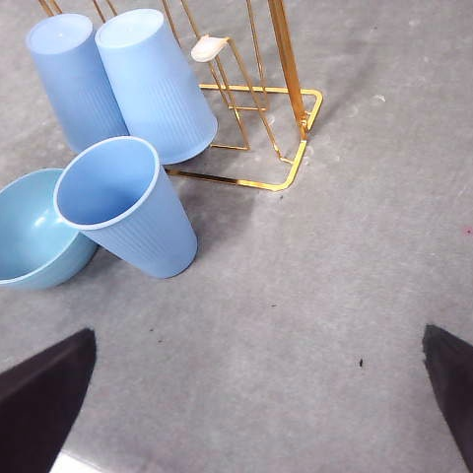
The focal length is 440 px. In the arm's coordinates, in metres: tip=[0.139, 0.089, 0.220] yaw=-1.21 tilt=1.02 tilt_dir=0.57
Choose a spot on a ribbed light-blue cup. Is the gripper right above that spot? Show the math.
Ribbed light-blue cup: at (165, 107)
Spot straight below the gripper: (358, 461)
Error right in the image ≈ -0.114 m
Error up in the image ≈ 0.251 m
Image right, in the arm's axes = (cos(yaw), sin(yaw)) = (cos(-1.21), sin(-1.21)) = (0.353, -0.936)
Image up, in the arm's axes = (-sin(yaw), cos(yaw)) = (0.936, 0.353)
Move = error right × image right + error up × image up = -0.114 × (0.353, -0.936) + 0.251 × (0.936, 0.353) = (0.195, 0.195) m
Target = tip + move = (0.139, 0.089) + (0.195, 0.195) = (0.334, 0.284) m
Distance to move = √(0.195² + 0.195²) = 0.276 m
Lined up (within 0.02 m)? 0.276 ≥ 0.02, so no
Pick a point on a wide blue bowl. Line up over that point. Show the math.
Wide blue bowl: at (22, 246)
Spot straight below the gripper: (358, 461)
Error right in the image ≈ -0.292 m
Error up in the image ≈ 0.191 m
Image right, in the arm's axes = (cos(yaw), sin(yaw)) = (cos(-1.21), sin(-1.21)) = (0.353, -0.936)
Image up, in the arm's axes = (-sin(yaw), cos(yaw)) = (0.936, 0.353)
Move = error right × image right + error up × image up = -0.292 × (0.353, -0.936) + 0.191 × (0.936, 0.353) = (0.076, 0.341) m
Target = tip + move = (0.139, 0.089) + (0.076, 0.341) = (0.215, 0.430) m
Distance to move = √(0.076² + 0.341²) = 0.349 m
Lined up already (within 0.02 m)? 0.349 ≥ 0.02, so no
